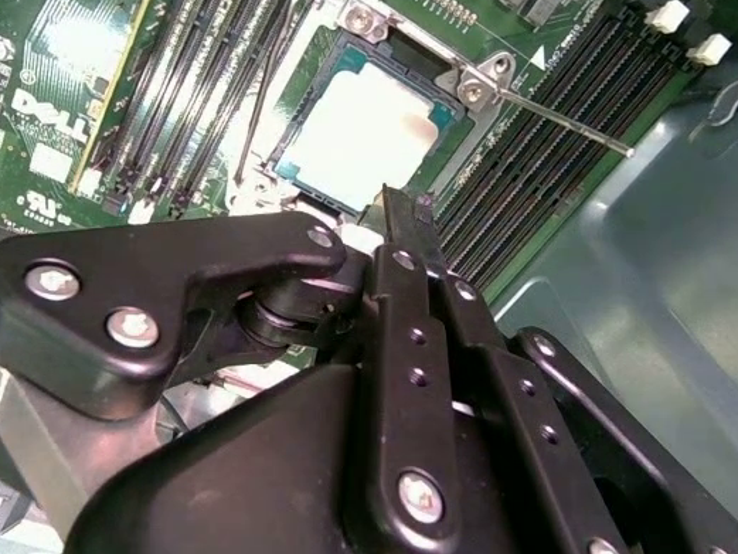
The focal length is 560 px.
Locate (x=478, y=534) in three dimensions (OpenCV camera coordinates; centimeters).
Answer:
(1.4, 3.3, 7.3)

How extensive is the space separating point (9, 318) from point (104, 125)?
123mm

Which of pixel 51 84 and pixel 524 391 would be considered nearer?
pixel 524 391

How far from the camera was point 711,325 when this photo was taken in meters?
0.162

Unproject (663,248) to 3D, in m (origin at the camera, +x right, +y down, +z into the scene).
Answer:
(0.098, -0.010, 0.189)

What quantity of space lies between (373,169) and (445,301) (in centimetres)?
9.7

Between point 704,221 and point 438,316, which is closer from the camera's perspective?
point 438,316

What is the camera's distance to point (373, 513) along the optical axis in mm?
62

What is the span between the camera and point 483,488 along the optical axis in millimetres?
81

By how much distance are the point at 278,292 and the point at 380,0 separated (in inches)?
4.74

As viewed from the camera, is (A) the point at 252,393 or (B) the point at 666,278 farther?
(A) the point at 252,393

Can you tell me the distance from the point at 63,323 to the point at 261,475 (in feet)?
0.096

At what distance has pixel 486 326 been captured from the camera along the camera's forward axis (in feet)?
0.382

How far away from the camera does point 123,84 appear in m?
0.168

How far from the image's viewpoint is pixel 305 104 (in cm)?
19.4

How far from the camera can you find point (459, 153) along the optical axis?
21.0 cm

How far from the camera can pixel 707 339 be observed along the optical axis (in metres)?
0.160

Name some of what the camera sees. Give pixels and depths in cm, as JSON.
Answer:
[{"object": "thin locking lever", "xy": [567, 121], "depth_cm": 20.0}, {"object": "cpu", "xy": [369, 135], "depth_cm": 19.6}]
